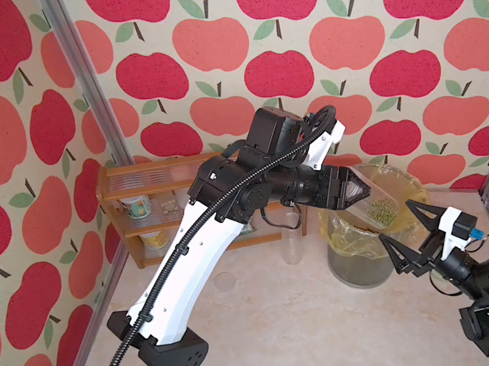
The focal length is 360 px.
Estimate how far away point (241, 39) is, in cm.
90.5
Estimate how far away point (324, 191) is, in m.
0.547
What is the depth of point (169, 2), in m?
0.840
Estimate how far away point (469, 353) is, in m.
0.884
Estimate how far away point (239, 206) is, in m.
0.446
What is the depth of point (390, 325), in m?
0.938
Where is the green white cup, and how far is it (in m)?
(140, 207), 0.929 m
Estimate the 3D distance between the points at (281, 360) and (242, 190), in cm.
58.0
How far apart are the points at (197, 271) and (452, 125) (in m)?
0.947
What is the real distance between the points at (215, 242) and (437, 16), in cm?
80.7
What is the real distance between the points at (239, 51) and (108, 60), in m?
0.335
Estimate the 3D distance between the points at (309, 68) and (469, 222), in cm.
62.4
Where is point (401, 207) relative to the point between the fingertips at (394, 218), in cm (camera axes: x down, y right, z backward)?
-2.0, 1.3, -0.1
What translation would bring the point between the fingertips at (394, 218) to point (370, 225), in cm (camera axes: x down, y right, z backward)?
1.2, -4.1, -0.5
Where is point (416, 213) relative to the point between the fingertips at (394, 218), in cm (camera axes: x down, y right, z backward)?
-1.0, 4.9, -2.5
